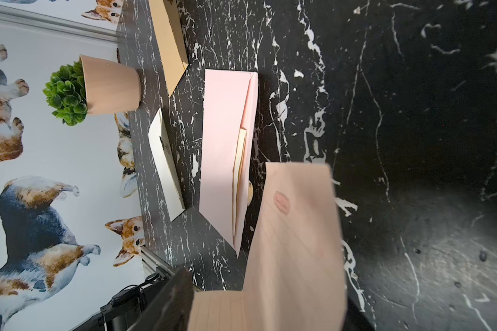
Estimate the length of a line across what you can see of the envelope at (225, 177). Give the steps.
Real size ≈ 22.1 cm
Edges: (222, 236), (232, 71)
Apparent size = √((232 − 222)² + (236 − 71)²) = 165 px
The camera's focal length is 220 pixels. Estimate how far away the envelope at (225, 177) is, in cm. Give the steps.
Depth = focal length × real size / apparent size = 220 × 22.1 / 165 = 29.5 cm
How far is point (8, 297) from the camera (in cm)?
56.9
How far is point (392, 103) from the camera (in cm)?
14.1
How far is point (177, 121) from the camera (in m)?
0.417
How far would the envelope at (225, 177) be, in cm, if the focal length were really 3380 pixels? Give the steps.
Depth = focal length × real size / apparent size = 3380 × 22.1 / 165 = 452.7 cm
